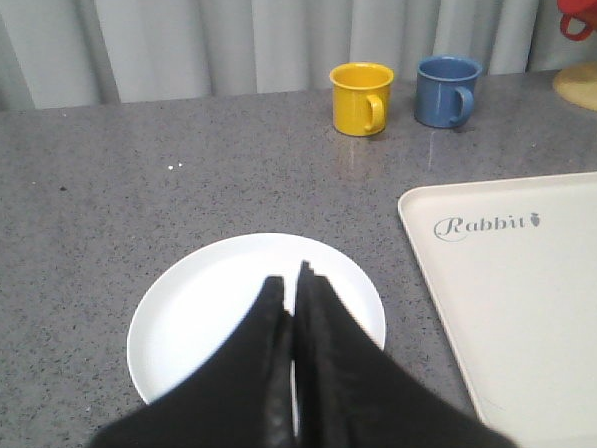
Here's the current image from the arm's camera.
The camera sees point (161, 322) at a depth of 38.1 cm.
Comparing the white plate at (219, 312) with point (556, 129), the nearer to the camera is the white plate at (219, 312).
In camera coordinates, point (138, 308) has a depth of 37.4 cm.
